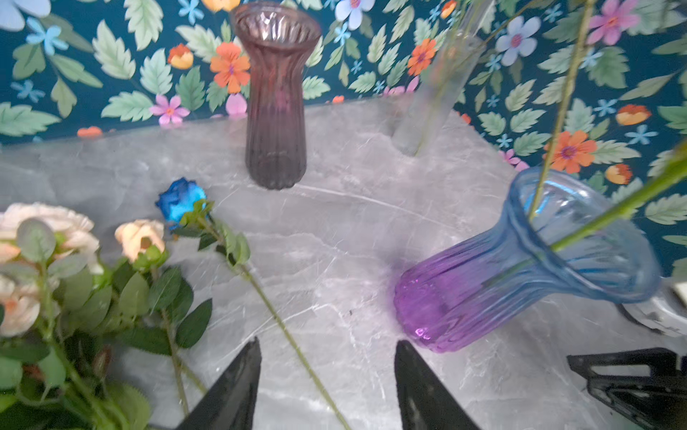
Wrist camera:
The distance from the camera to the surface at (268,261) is 341 millimetres.
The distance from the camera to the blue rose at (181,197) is 299 millimetres.
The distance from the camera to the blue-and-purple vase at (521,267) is 172 millimetres.
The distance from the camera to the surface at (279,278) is 331 millimetres.
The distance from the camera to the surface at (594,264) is 171 millimetres.
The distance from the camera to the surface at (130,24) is 351 millimetres.
